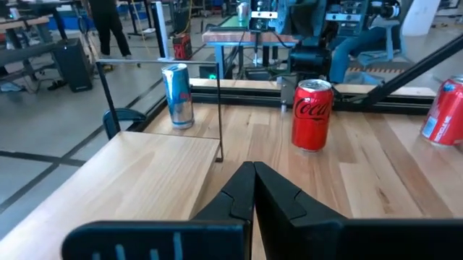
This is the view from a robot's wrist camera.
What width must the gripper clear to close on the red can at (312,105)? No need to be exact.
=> 61 millimeters.
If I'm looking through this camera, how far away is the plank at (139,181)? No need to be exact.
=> 326 millimeters.
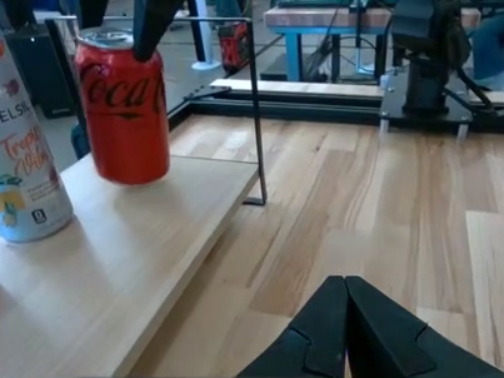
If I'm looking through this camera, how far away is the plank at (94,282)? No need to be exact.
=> 276 millimeters.
